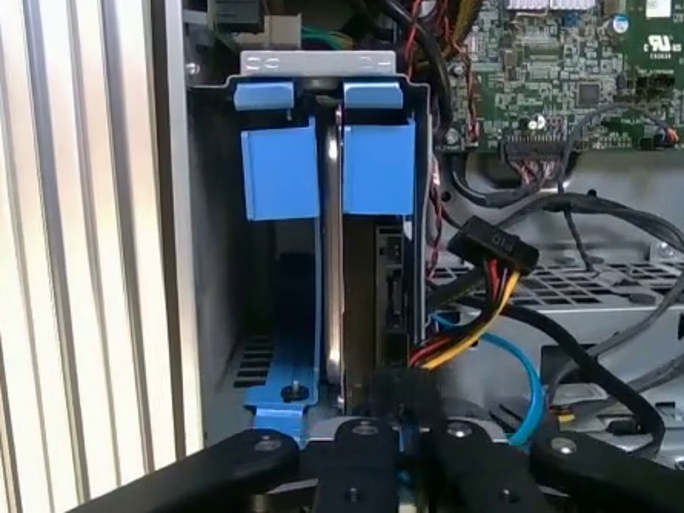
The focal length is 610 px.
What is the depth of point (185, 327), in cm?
17.4
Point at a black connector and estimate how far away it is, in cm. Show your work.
Location: (480, 241)
Edges: (457, 232), (533, 270)
Size in the image = √((533 − 457)² + (270 − 232)²) = 85 px
Physical size ≈ 2.5 cm
Distance = focal length × physical size / size in the image = 610 × 2.5 / 85 = 17.9 cm
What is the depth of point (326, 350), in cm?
20.2
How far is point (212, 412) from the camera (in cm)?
20.5
